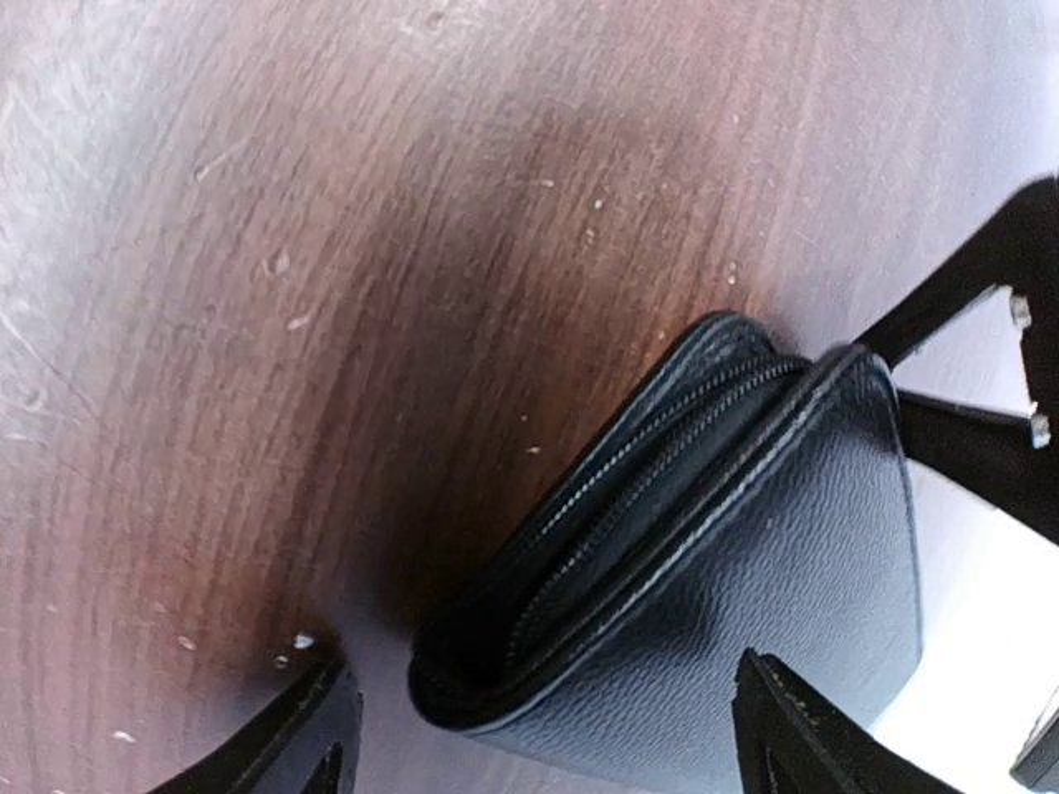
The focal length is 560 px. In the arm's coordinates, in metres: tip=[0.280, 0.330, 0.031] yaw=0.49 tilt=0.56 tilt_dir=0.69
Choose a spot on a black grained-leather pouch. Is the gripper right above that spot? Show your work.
Black grained-leather pouch: at (733, 516)
Spot straight below the gripper: (546, 694)
Offset right in the picture ~ 0.035 m
Offset up in the picture ~ 0.029 m
Picture right, in the arm's axes = (cos(yaw), sin(yaw)) = (cos(0.49), sin(0.49)) = (0.882, 0.471)
Picture up, in the arm's axes = (-sin(yaw), cos(yaw)) = (-0.471, 0.882)
Move = offset right * picture right + offset up * picture up = 0.035 * (0.882, 0.471) + 0.029 * (-0.471, 0.882) = (0.017, 0.042) m
Target = tip + move = (0.280, 0.330) + (0.017, 0.042) = (0.297, 0.372) m
Length of the move = sqrt(0.017**2 + 0.042**2) = 0.045 m
Lined up (within 0.02 m)? 0.045 >= 0.02, so no
